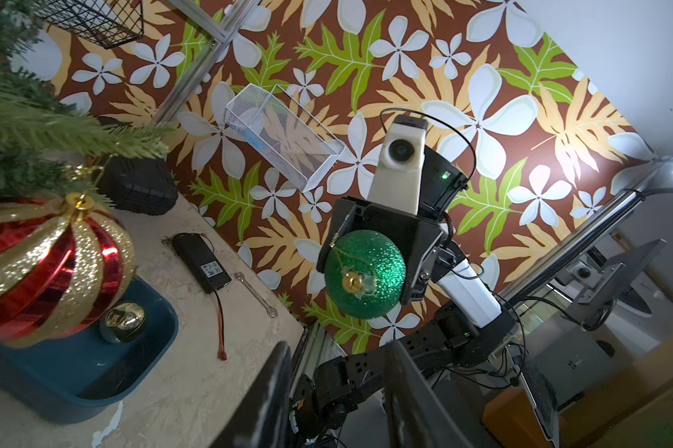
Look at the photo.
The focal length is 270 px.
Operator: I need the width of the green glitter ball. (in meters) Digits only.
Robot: 0.052
